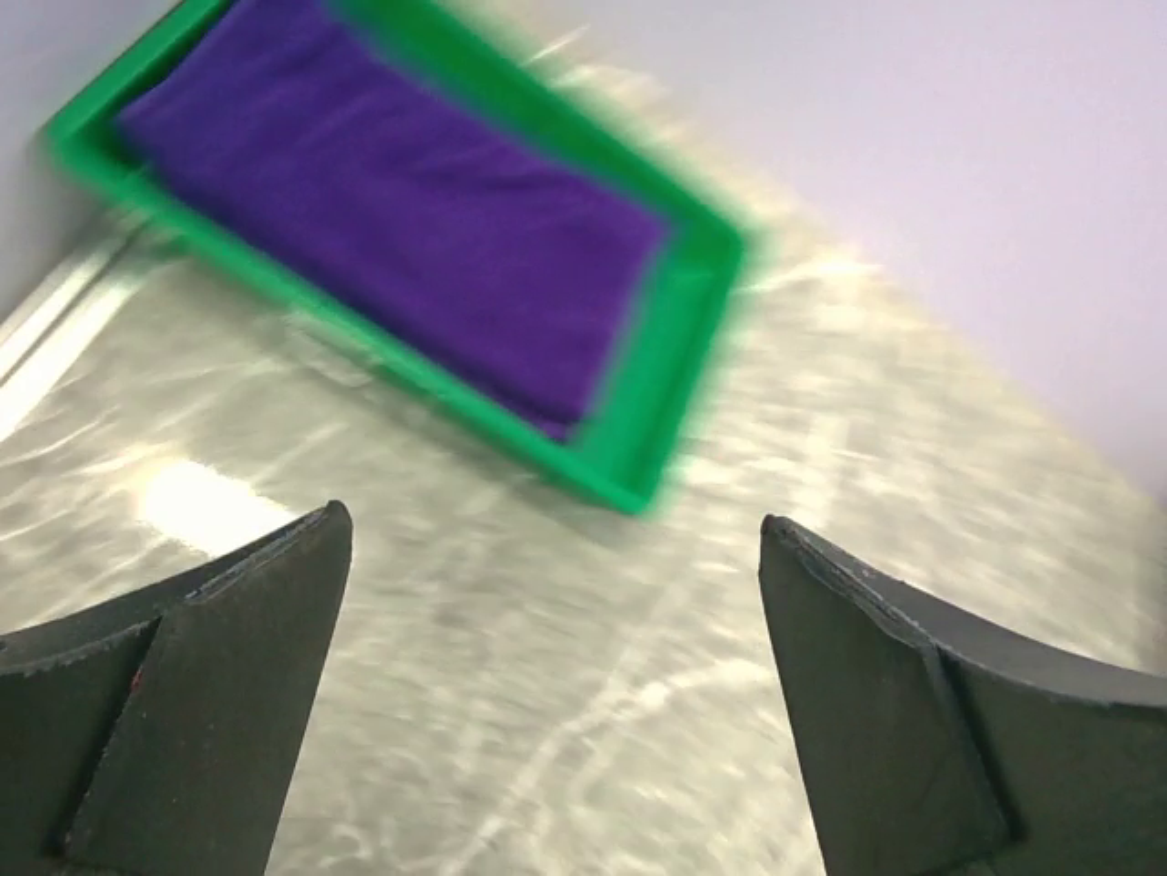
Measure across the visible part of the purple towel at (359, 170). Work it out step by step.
Physical span ≈ 28.7 cm
Opposite edges: (187, 58), (617, 337)
Apparent span = √((617 - 187)² + (337 - 58)²) = 513 px
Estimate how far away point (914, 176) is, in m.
0.57
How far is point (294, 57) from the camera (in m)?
0.41
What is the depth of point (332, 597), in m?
0.14
